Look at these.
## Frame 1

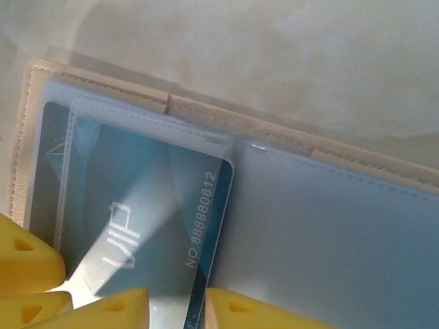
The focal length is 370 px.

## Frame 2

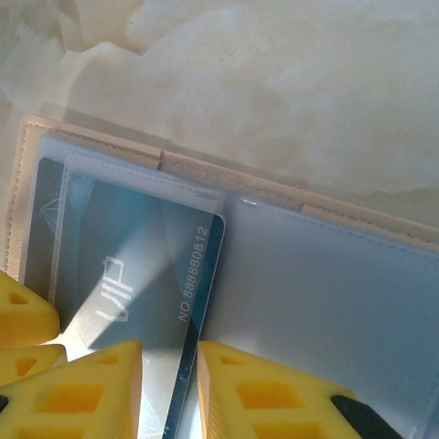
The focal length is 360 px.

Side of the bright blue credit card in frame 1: left.
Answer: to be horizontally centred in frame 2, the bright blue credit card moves right.
